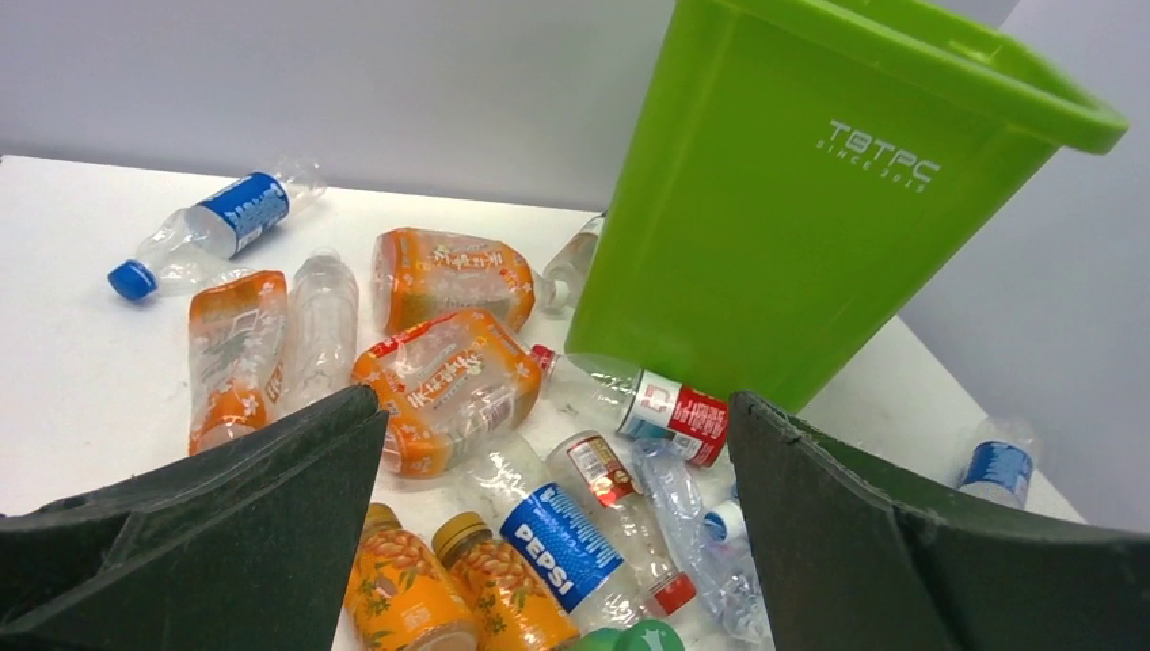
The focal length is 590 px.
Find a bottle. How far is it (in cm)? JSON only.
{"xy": [209, 229], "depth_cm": 53.7}
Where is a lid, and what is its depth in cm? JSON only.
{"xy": [133, 281], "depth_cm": 48.8}
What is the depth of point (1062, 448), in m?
0.727
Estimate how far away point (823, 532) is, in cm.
9.0
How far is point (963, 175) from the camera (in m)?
0.370
